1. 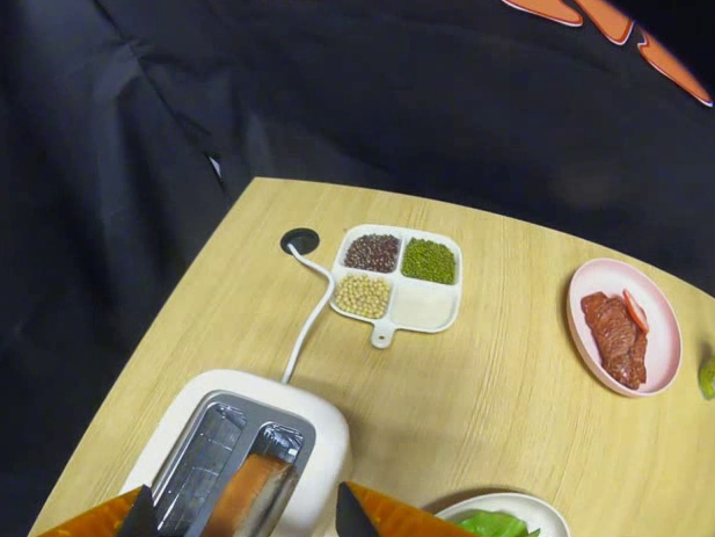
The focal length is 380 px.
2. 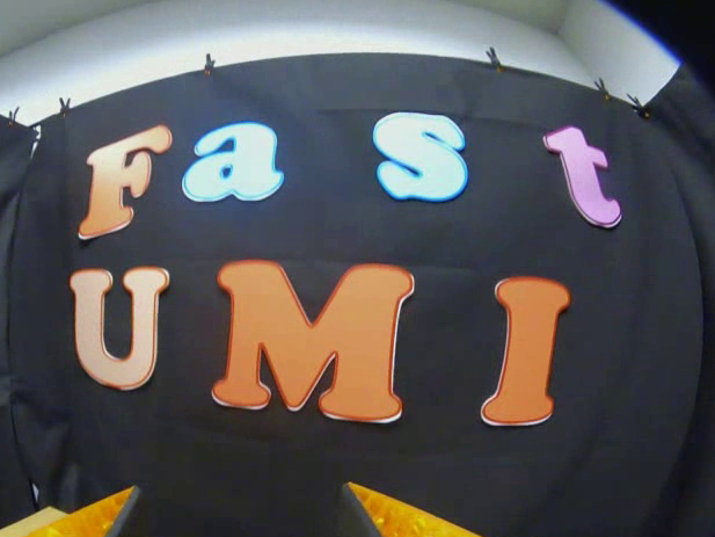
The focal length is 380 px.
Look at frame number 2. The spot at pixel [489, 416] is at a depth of 62.9 centimetres.
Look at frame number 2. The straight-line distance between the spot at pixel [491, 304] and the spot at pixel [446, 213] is 21.2 centimetres.
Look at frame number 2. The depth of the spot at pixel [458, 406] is 63.6 centimetres.
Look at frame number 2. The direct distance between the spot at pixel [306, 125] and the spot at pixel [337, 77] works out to 20.9 centimetres.
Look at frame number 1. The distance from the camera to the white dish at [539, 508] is 26.3 centimetres.
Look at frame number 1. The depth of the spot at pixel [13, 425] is 41.0 centimetres.
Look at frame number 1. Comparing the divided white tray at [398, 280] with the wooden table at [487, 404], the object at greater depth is the divided white tray.
